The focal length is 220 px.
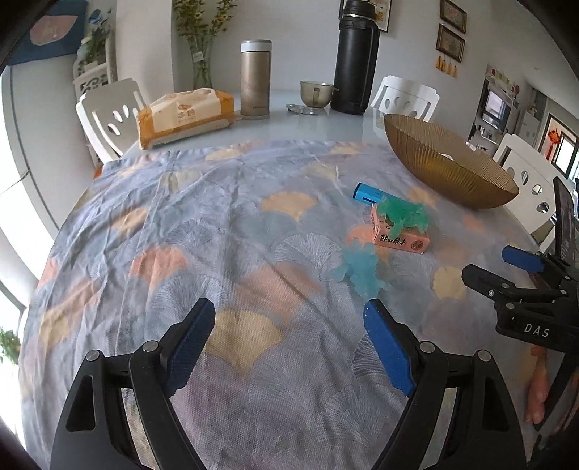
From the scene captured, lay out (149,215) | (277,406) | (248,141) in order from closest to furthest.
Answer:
(277,406) < (149,215) < (248,141)

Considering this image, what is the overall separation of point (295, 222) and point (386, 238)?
0.085 m

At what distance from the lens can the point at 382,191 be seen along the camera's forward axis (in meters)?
0.240

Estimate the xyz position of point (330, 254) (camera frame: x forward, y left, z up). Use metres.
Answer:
(0.181, -0.036, -0.011)

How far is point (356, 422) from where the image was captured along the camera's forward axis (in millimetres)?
92

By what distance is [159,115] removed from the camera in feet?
0.999

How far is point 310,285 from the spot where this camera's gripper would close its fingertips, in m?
0.033

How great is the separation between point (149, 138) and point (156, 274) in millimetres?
302

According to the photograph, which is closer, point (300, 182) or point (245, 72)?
point (300, 182)

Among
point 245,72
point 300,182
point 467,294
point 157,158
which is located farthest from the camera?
point 245,72

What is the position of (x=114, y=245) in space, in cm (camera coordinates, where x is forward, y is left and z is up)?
(16.9, 16.8, -0.4)

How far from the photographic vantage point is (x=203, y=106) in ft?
1.119

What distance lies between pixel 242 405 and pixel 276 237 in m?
0.134

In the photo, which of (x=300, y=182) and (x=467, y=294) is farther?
(x=300, y=182)

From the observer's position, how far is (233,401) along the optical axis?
3.88 inches

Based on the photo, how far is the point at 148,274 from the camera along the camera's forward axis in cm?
15.2

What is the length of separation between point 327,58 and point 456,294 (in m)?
1.077

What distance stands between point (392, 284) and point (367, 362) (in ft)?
0.225

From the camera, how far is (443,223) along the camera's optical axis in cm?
22.5

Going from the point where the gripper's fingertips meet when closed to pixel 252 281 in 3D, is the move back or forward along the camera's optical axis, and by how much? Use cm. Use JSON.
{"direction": "forward", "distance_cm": 2.8}

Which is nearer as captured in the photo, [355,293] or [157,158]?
[355,293]

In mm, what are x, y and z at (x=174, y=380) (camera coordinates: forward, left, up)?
(61, 40, -49)

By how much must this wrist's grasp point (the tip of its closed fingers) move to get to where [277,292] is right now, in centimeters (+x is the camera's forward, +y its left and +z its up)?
(2.2, 0.7, -0.1)

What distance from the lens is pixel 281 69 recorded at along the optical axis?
77.7cm

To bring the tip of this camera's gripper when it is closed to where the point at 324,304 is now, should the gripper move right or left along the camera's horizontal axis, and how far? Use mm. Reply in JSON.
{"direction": "right", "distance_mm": 26}

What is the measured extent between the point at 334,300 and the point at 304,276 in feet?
0.094

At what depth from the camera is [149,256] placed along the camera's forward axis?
0.164m
